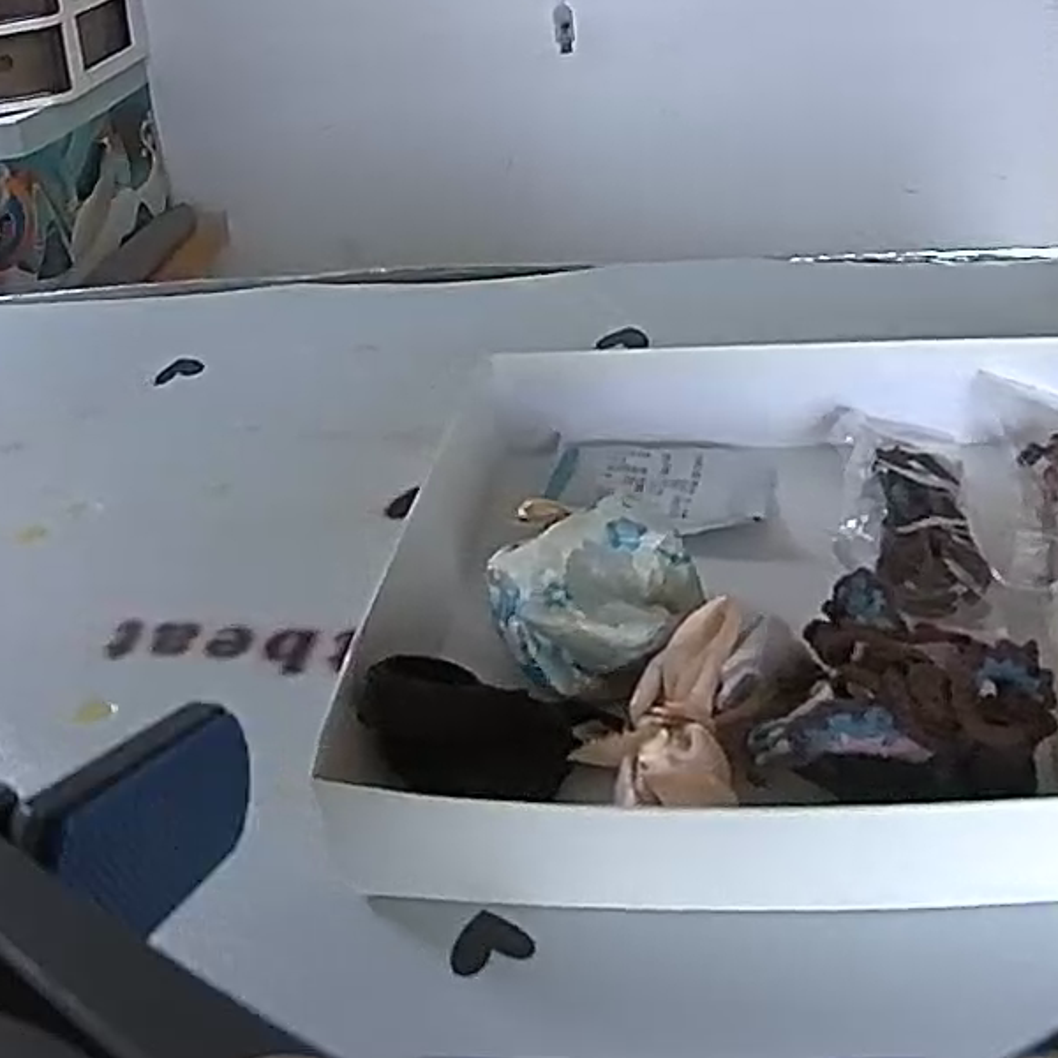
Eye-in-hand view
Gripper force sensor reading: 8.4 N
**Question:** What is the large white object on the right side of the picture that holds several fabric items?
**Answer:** An open white box

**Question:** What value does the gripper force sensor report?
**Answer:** The gripper force sensor reports 8.4 N.

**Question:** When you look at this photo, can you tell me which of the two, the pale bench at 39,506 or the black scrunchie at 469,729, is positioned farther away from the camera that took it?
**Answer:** pale bench

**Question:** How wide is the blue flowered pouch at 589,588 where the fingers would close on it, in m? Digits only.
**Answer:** 0.073

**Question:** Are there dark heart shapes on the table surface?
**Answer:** Yes, there are dark heart shapes on the table surface.

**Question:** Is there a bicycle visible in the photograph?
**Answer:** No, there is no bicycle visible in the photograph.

